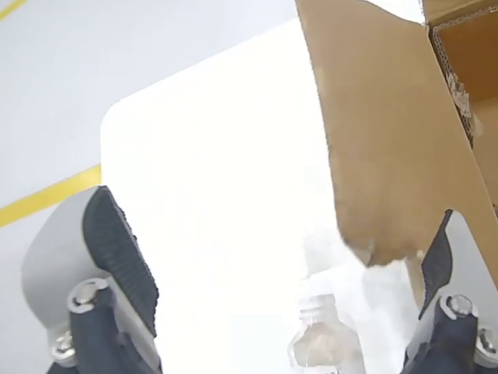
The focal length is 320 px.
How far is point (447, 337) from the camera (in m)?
0.08
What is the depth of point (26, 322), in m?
1.30
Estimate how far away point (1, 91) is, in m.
1.71
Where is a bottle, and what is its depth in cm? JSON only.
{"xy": [324, 352], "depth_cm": 31.1}
